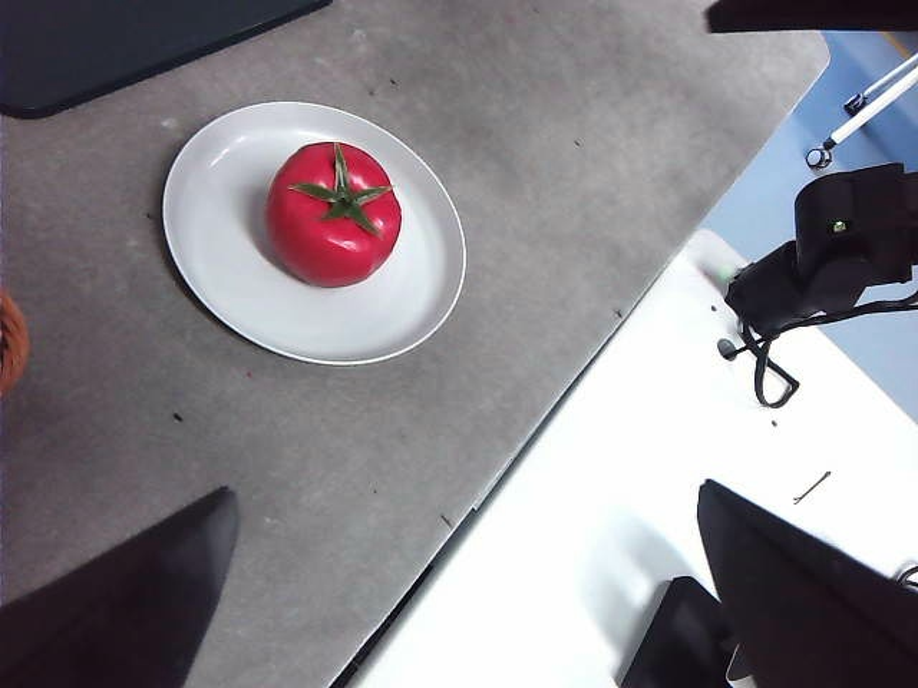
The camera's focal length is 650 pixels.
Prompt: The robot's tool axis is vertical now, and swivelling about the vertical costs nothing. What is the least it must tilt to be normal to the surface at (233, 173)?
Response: 7 degrees.

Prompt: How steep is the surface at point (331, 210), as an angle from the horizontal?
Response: 27 degrees.

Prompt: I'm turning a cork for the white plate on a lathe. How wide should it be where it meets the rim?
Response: 0.176m.

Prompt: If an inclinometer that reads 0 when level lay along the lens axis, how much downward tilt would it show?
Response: 56 degrees.

